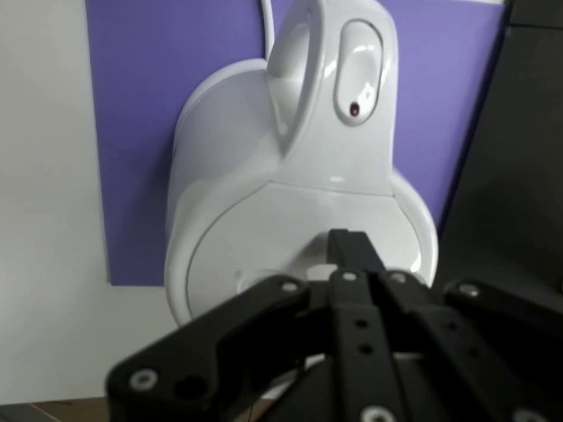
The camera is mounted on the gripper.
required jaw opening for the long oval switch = 0.016 m.
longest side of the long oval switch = 0.038 m.
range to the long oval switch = 0.156 m.
